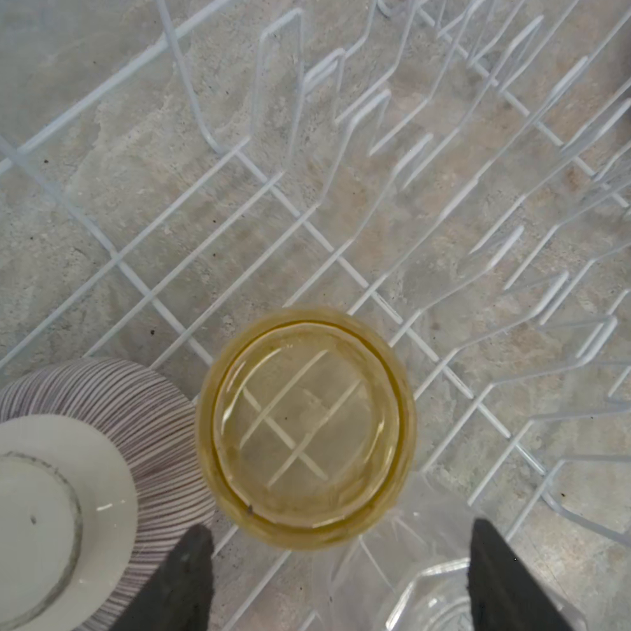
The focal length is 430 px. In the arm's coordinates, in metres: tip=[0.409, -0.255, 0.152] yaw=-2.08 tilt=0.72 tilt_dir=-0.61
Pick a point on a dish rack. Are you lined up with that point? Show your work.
Dish rack: at (413, 153)
Going straight down, the gripper lands at: (323, 528)
Error right in the picture ≈ 0.064 m
Error up in the picture ≈ 0.174 m
Picture right, in the arm's axes = (cos(yaw), sin(yaw)) = (cos(-2.08), sin(-2.08)) = (-0.487, -0.873)
Picture up, in the arm's axes = (-sin(yaw), cos(yaw)) = (0.873, -0.487)
Move = error right × picture right + error up × picture up = 0.064 × (-0.487, -0.873) + 0.174 × (0.873, -0.487) = (0.121, -0.141) m
Target = tip + move = (0.409, -0.255) + (0.121, -0.141) = (0.530, -0.396) m
Distance to move = √(0.121² + (-0.141)²) = 0.186 m
Lined up (within 0.02 m)? 0.186 ≥ 0.02, so no
